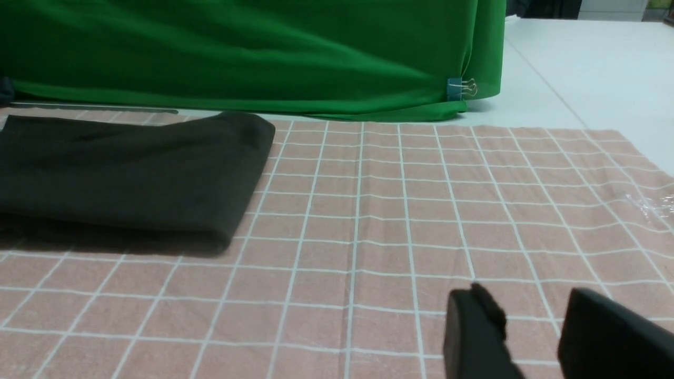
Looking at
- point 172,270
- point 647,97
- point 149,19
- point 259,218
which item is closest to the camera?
point 172,270

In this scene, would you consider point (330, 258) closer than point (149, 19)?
Yes

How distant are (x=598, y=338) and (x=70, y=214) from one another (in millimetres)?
413

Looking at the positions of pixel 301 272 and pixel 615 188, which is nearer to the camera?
pixel 301 272

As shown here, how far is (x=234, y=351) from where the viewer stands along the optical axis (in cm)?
32.3

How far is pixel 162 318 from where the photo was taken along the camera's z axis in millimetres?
348

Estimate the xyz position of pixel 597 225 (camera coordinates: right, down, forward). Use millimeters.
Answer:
(237, 26, 455)

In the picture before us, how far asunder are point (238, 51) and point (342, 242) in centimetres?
35.7

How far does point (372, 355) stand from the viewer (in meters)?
0.322

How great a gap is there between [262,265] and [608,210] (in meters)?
0.339

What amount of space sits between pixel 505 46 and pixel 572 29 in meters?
0.266

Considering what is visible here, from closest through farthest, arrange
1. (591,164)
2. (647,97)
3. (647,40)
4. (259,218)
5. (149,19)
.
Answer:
(259,218) < (591,164) < (149,19) < (647,97) < (647,40)

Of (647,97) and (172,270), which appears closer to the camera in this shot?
(172,270)

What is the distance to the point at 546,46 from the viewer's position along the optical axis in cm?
101.9

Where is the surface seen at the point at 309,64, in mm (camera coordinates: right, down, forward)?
(-50, -183, 651)

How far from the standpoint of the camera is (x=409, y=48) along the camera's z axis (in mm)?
641

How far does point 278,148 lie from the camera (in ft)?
1.935

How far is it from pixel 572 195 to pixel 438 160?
0.488 ft

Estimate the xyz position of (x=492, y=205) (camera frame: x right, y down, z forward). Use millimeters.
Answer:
(147, 7, 484)

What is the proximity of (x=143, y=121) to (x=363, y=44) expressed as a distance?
31.4cm

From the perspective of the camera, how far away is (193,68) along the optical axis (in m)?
0.665

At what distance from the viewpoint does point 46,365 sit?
0.311 meters

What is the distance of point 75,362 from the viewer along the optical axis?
1.028 feet
